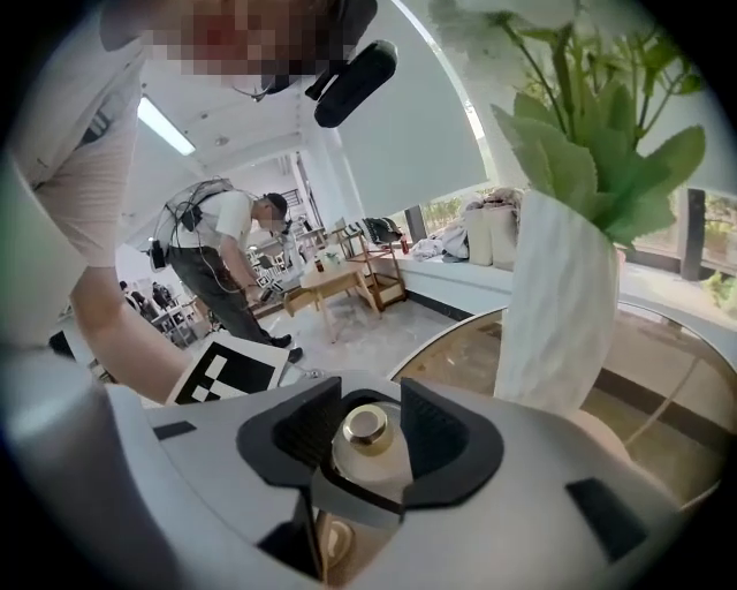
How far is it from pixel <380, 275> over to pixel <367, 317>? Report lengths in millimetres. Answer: I'd say 677mm.
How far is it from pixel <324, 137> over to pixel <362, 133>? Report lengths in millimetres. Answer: I'd say 875mm.
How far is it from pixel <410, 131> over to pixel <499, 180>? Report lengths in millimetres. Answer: I'd say 732mm.
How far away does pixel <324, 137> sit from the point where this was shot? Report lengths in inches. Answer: Pixel <324, 137> sits about 75.4in away.
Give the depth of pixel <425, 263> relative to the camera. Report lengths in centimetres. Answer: Roughly 114.1cm.
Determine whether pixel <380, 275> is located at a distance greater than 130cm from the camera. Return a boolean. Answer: True
